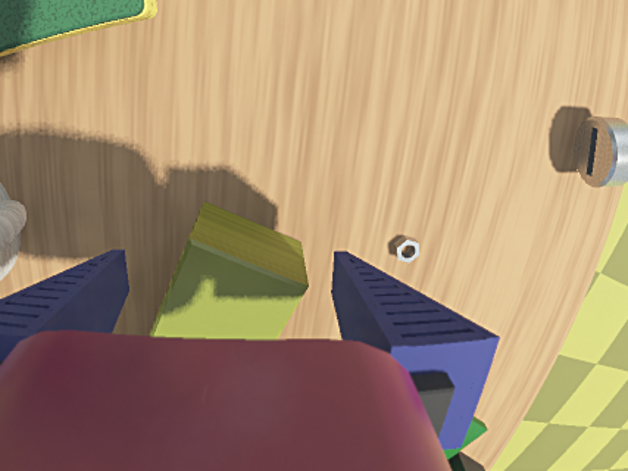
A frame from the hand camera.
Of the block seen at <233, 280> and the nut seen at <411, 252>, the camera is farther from the nut.
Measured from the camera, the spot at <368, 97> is 15.7 cm away.
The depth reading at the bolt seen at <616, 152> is 14.5 cm.
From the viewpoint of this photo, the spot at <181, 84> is 14.7 cm away.
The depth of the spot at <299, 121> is 15.8 cm.
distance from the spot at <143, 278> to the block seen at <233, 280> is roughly 6.1 cm
